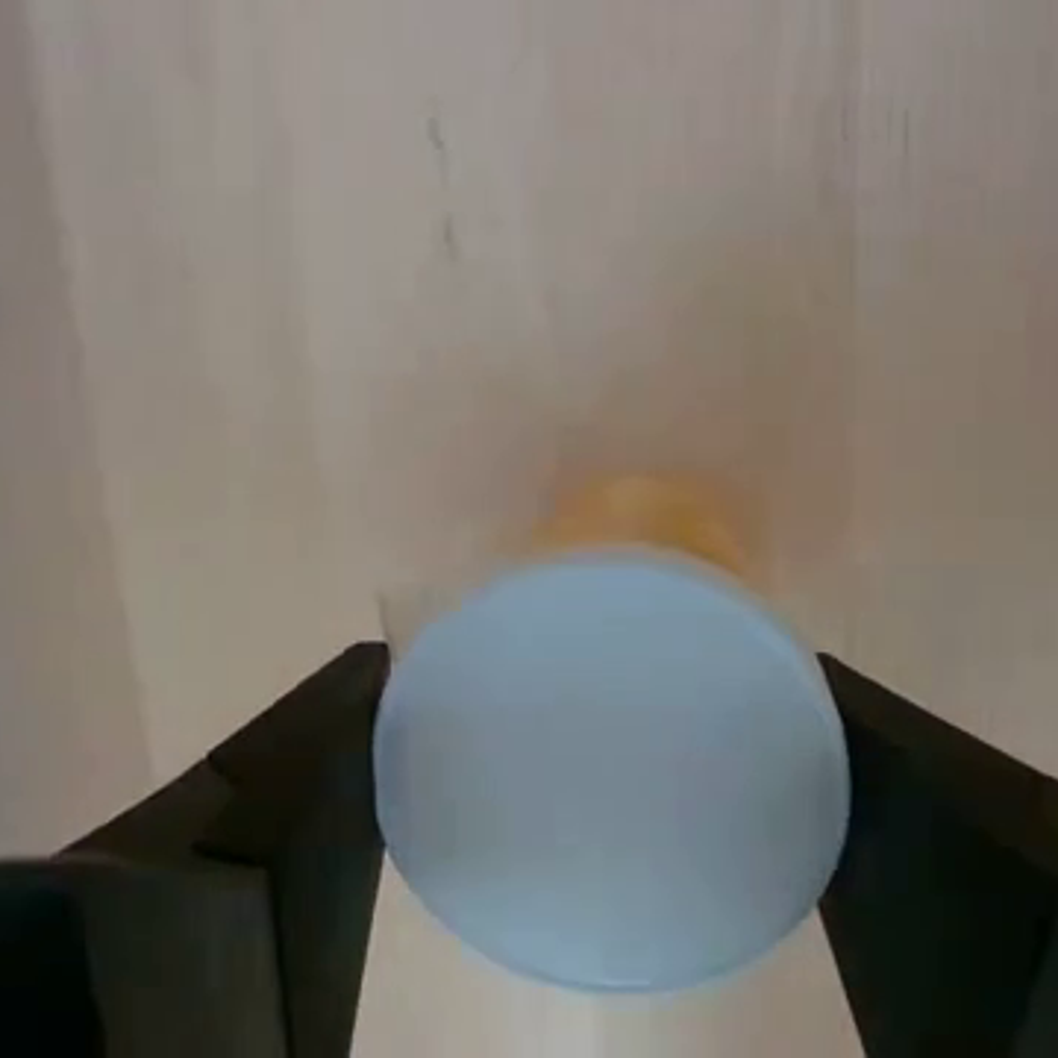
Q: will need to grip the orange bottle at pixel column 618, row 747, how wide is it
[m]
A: About 0.043 m, judging by the image.
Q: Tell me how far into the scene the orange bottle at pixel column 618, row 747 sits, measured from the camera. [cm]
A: Close to 8.3 cm.
